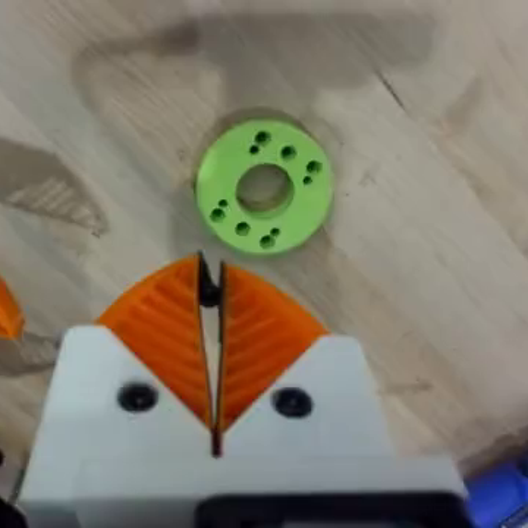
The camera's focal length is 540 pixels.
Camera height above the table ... 35.8 cm
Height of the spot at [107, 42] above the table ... 0.0 cm
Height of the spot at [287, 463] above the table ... 29.4 cm
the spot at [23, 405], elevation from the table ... 0.0 cm
